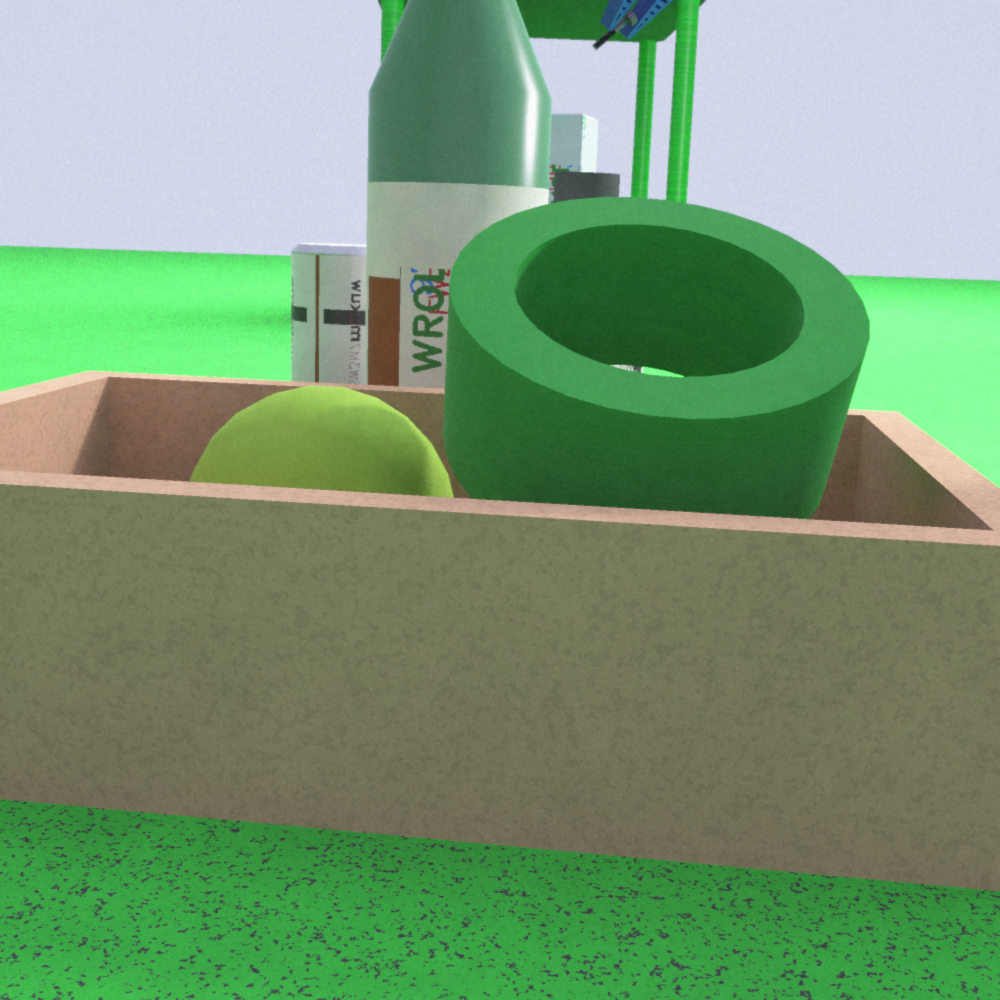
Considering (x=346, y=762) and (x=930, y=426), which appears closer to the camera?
(x=346, y=762)

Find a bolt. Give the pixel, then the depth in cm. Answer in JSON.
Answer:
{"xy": [619, 26], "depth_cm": 70.5}

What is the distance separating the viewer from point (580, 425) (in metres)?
0.292

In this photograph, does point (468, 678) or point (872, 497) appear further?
point (872, 497)

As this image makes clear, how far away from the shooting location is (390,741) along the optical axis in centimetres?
27.5

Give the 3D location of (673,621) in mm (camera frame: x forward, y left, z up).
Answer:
(261, -36, -25)

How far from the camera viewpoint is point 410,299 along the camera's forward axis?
0.501 metres

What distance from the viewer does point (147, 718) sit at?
281 millimetres

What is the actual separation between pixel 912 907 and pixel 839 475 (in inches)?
8.02

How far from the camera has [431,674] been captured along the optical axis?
0.887 ft

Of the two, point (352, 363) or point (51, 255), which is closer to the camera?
point (352, 363)

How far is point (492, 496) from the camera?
323 mm

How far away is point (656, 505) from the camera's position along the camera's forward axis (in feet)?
0.990

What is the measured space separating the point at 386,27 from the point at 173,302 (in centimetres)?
61.5

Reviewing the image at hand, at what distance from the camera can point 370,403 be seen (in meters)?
0.369

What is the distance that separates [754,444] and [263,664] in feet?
0.406

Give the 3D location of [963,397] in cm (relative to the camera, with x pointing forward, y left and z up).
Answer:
(111.8, -41.5, 9.2)

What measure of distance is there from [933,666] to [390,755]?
0.117 m
